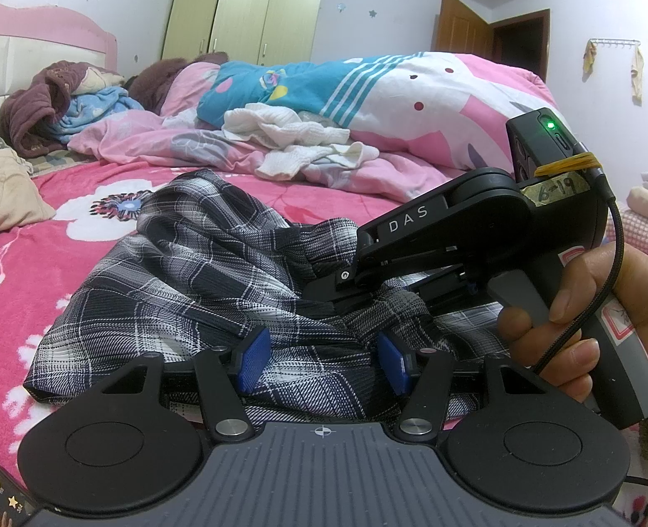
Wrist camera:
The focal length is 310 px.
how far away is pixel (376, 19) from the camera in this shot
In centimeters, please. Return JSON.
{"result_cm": 198.9}
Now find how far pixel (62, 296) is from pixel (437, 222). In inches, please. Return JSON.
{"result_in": 9.5}
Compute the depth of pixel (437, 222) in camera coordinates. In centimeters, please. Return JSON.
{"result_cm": 11.0}
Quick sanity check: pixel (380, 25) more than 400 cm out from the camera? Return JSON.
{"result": false}
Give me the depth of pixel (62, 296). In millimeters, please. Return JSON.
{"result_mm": 165}
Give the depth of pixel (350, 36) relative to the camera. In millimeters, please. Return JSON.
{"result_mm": 2040}
